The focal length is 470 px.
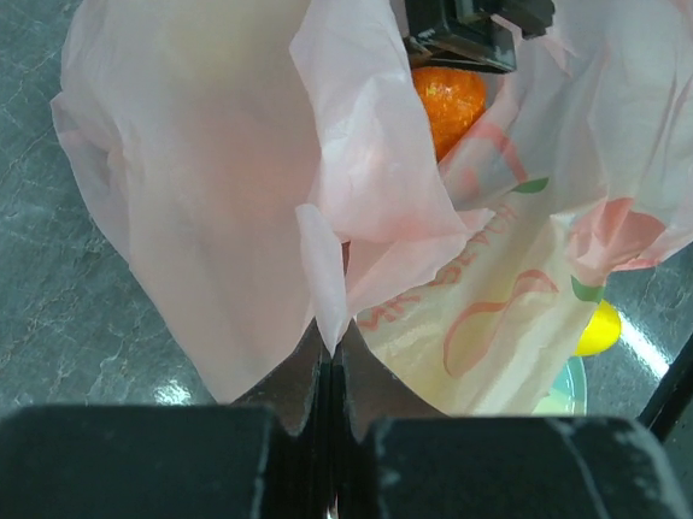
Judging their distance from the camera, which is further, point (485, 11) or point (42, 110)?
point (42, 110)

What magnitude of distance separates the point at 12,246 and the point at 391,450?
344mm

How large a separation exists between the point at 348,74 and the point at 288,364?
85mm

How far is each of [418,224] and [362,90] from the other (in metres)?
0.04

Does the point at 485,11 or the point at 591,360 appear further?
the point at 591,360

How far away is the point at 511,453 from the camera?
0.03 meters

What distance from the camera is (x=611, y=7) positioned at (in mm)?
250

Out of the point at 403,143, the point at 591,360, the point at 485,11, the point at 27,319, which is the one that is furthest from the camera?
the point at 591,360

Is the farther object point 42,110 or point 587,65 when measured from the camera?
point 42,110

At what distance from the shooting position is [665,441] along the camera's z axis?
1.438ft

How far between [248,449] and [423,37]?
0.18 metres

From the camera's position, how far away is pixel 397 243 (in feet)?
0.49

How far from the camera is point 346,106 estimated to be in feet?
0.44

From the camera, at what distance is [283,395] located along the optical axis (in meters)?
0.08

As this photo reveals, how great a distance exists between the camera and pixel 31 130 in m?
0.30

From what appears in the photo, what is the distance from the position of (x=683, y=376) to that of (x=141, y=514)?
547mm

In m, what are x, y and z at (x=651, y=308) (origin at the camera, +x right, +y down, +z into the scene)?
(0.284, 0.046, 0.440)

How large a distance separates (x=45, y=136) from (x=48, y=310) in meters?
0.11

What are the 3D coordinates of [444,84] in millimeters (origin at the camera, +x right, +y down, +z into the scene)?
(63, -113, 308)

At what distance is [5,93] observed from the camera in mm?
301

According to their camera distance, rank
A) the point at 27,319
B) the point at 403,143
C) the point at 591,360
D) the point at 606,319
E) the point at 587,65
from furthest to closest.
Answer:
the point at 591,360, the point at 606,319, the point at 27,319, the point at 587,65, the point at 403,143

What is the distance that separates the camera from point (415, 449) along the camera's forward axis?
32mm

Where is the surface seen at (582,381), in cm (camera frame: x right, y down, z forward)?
(20.0, 10.3, 40.0)
